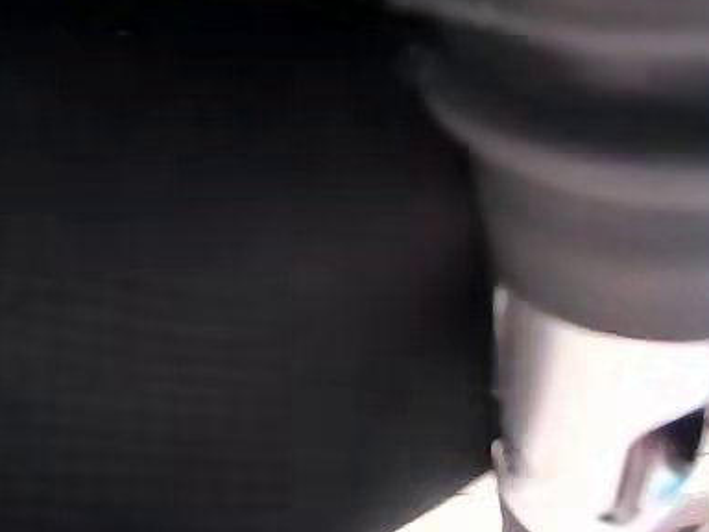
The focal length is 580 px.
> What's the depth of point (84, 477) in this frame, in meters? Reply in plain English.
Seen from the camera, point (84, 477) lies at a depth of 0.091m.
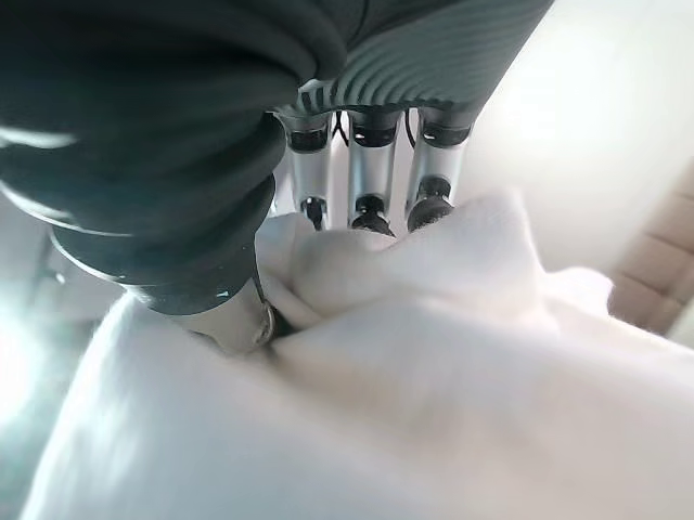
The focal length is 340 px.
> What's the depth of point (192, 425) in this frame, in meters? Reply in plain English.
Seen from the camera, point (192, 425) lies at a depth of 0.080m.
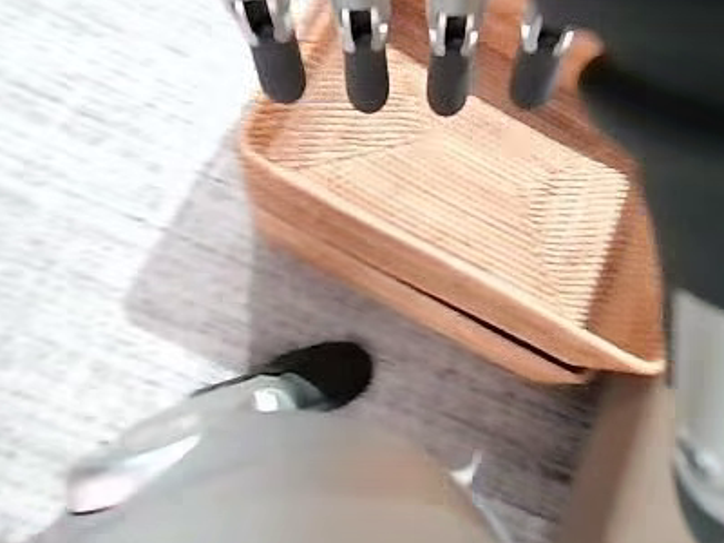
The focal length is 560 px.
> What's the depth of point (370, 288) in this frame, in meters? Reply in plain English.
Seen from the camera, point (370, 288) lies at a depth of 0.613m.
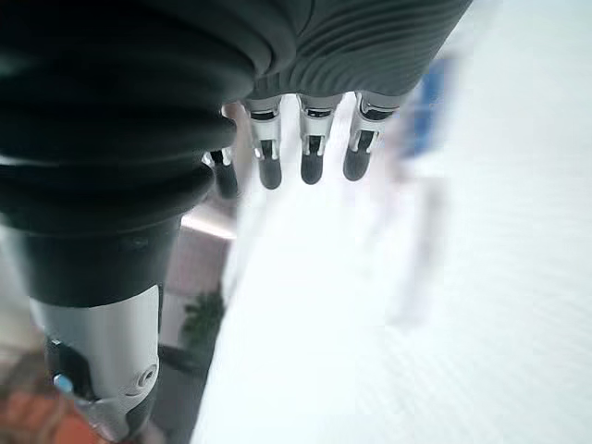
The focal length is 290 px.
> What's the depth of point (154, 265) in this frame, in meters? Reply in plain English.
Seen from the camera, point (154, 265) lies at a depth of 0.069m.
